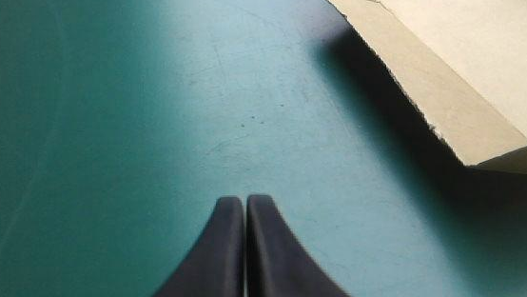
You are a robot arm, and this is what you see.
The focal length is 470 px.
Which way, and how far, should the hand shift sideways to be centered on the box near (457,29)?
About 0.218 metres right, I think.
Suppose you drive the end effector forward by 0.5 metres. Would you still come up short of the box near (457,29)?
No
